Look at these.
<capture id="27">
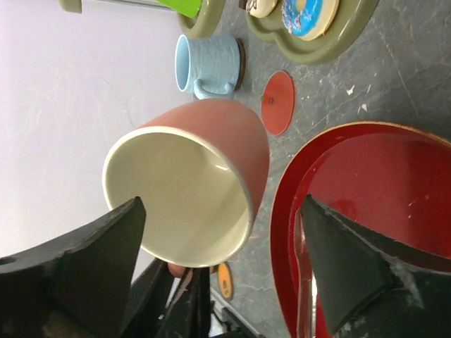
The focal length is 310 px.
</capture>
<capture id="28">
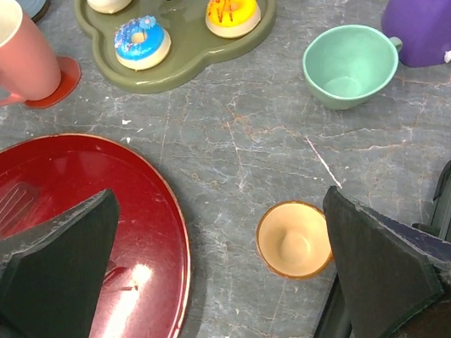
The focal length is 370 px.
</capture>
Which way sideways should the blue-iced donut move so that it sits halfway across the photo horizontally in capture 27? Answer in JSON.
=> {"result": "left"}
